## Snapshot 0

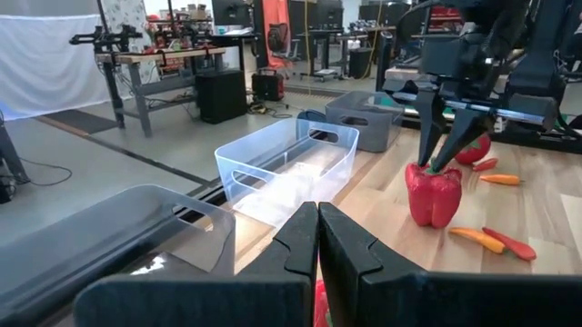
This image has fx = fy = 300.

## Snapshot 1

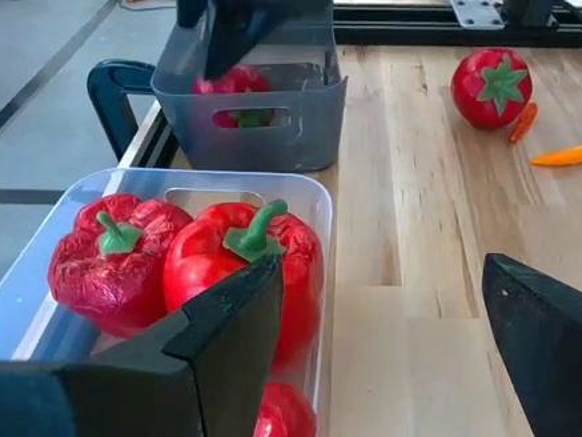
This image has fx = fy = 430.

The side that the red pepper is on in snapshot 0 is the right.
